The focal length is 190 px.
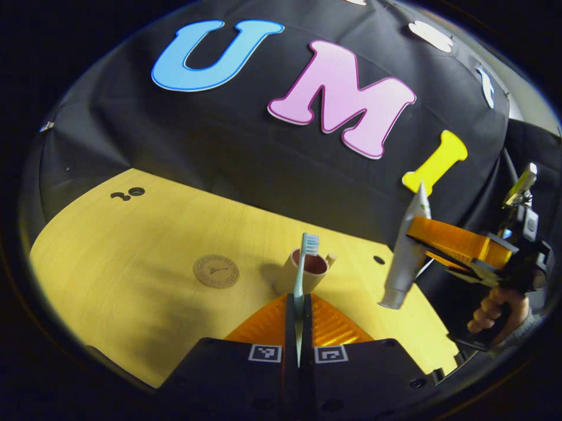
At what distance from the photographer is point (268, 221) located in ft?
1.90

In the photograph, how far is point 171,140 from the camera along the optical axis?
0.45m

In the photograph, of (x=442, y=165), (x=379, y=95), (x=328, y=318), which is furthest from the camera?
(x=442, y=165)

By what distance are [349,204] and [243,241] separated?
0.37 meters

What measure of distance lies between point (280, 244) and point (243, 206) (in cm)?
20.4

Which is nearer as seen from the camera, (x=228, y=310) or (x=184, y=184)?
(x=228, y=310)

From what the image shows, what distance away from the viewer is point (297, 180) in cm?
54.9

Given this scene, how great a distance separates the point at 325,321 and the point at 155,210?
493 millimetres

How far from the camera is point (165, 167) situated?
0.51 metres

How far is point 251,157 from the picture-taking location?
0.50 m

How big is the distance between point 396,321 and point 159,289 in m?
0.53

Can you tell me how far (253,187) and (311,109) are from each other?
30.9 cm

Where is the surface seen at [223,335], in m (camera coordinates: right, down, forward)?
(-0.096, 0.215, 0.218)

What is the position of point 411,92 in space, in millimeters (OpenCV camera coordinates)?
(371, -412, 343)

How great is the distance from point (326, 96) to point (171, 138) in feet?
1.46

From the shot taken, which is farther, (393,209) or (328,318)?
(393,209)

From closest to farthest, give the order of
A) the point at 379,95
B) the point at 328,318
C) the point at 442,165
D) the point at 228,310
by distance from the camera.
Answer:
the point at 328,318 → the point at 228,310 → the point at 379,95 → the point at 442,165

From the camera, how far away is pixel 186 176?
1.756 ft

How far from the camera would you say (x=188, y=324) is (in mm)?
212

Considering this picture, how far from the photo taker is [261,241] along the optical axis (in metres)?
0.48

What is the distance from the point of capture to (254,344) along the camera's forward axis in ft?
0.20

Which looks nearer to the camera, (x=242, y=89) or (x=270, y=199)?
(x=242, y=89)

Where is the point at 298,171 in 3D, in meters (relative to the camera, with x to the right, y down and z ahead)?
(0.048, -0.130, 0.529)
